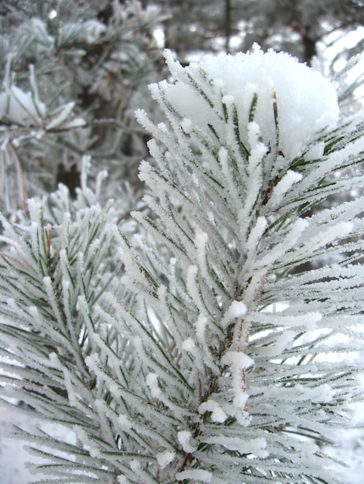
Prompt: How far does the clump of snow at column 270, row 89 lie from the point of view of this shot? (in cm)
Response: approx. 21.3 cm

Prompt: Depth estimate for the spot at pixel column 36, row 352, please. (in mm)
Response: approx. 294 mm

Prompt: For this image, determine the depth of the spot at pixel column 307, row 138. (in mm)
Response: approx. 230 mm

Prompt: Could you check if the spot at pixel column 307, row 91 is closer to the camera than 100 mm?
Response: no

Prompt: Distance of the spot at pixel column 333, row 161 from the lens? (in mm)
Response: approx. 232 mm

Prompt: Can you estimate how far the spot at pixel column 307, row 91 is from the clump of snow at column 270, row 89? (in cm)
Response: approx. 2.4 cm

